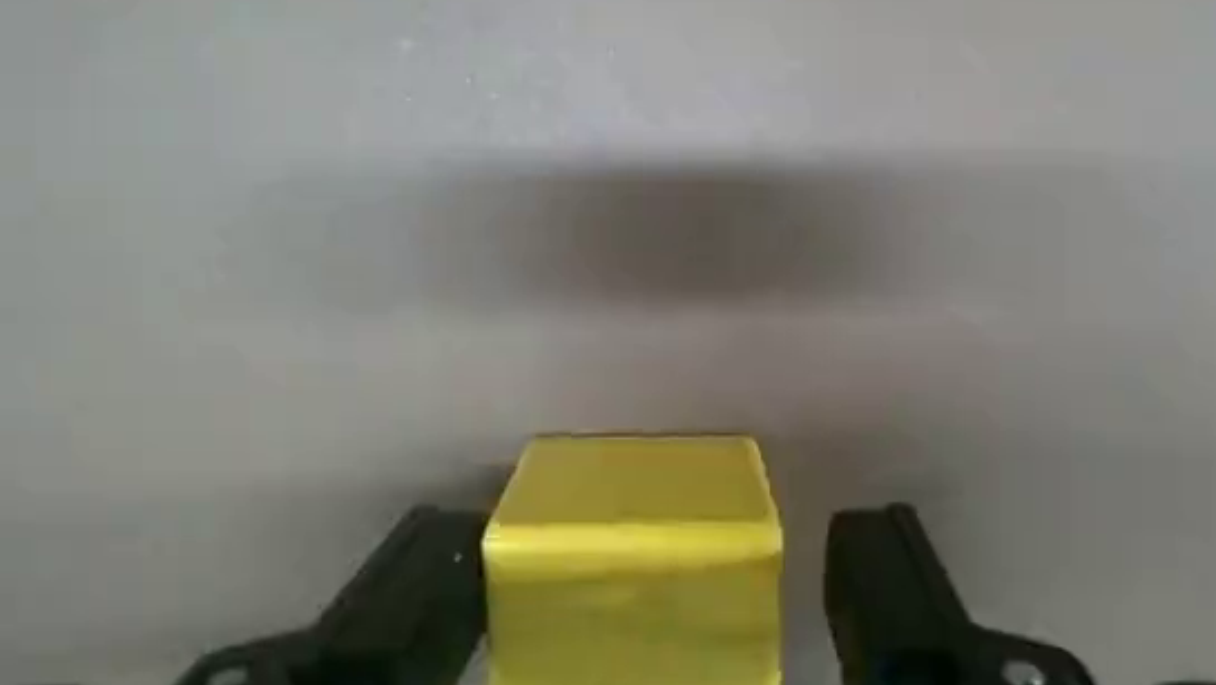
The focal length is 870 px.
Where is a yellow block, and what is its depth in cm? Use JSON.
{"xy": [632, 552], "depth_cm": 12.7}
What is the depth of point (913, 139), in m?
0.18
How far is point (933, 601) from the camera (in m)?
0.11
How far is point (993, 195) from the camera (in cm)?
18.1
